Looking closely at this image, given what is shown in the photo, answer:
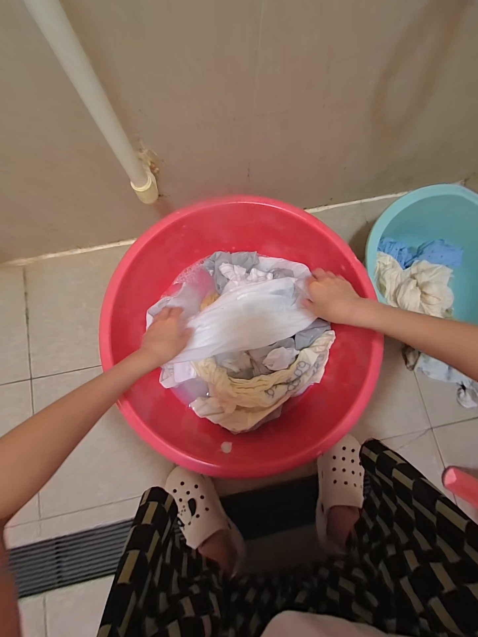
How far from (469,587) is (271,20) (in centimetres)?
62.5

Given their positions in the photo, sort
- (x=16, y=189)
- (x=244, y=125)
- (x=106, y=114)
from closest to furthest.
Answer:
(x=106, y=114) → (x=244, y=125) → (x=16, y=189)

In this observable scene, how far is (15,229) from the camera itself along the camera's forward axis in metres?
0.555

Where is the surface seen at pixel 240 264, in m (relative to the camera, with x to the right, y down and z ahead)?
(0.005, -0.136, 0.604)

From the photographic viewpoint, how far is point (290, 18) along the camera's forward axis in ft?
0.938

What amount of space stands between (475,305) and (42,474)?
0.861 metres

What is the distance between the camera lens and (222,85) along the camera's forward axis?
337mm

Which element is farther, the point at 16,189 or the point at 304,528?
the point at 304,528

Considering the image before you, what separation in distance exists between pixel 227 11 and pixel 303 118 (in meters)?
0.190

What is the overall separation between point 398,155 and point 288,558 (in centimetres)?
93.6

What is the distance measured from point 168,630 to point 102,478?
0.422m

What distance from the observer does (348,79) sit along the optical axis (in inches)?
14.30

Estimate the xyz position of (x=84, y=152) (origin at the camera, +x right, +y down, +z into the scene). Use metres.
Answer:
(-0.261, -0.280, 0.408)

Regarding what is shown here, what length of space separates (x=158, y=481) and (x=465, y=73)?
3.173ft

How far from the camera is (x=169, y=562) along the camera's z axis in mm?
349

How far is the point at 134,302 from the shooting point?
0.493m

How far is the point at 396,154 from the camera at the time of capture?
544 millimetres

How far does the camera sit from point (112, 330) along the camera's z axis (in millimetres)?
426

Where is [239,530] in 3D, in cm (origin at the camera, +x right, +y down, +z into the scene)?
(0.0, 48.5, 55.2)

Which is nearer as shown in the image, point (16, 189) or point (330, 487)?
point (16, 189)

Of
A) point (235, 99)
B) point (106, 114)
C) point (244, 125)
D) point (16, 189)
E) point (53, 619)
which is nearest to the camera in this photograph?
point (106, 114)

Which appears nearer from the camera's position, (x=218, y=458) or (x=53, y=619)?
(x=218, y=458)
